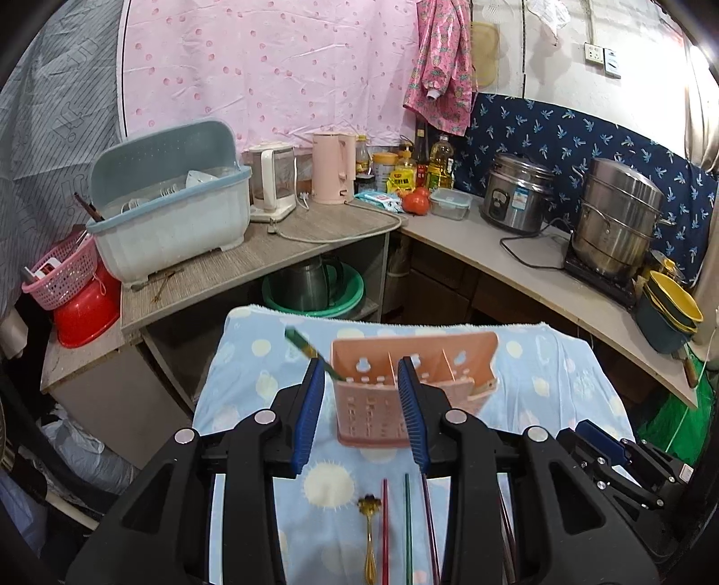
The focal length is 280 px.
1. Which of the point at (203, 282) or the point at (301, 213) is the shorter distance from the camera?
the point at (203, 282)
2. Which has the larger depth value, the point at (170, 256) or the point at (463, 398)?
the point at (170, 256)
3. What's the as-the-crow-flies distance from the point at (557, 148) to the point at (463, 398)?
108.6 cm
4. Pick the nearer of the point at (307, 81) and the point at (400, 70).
the point at (307, 81)
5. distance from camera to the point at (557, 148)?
77.8 cm
